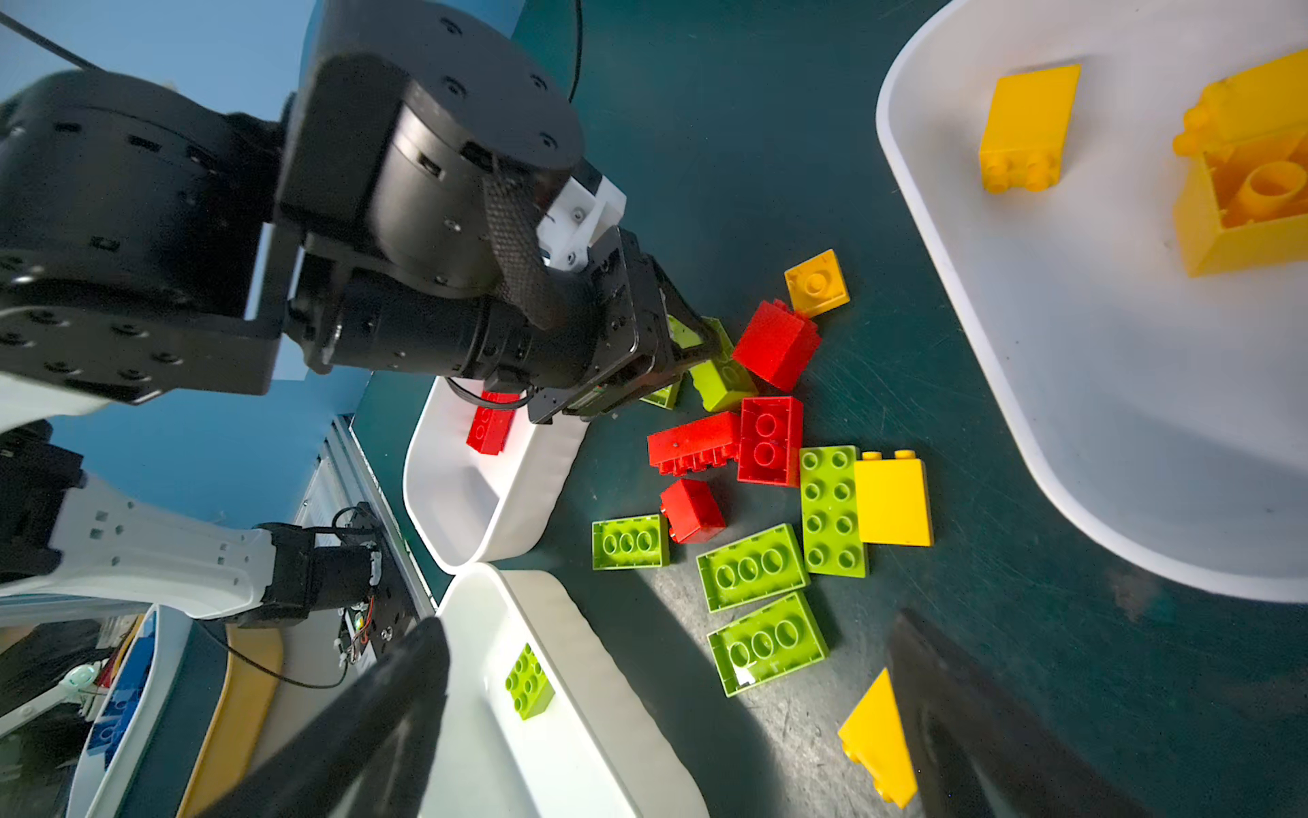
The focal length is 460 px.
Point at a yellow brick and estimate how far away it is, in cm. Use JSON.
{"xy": [815, 282], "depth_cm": 28.3}
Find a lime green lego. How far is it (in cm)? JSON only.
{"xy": [770, 643], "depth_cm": 25.2}
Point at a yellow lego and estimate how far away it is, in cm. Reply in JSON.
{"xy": [1029, 120], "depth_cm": 21.4}
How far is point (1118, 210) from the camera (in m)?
0.212
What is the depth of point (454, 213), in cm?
13.6
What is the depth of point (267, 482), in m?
0.726
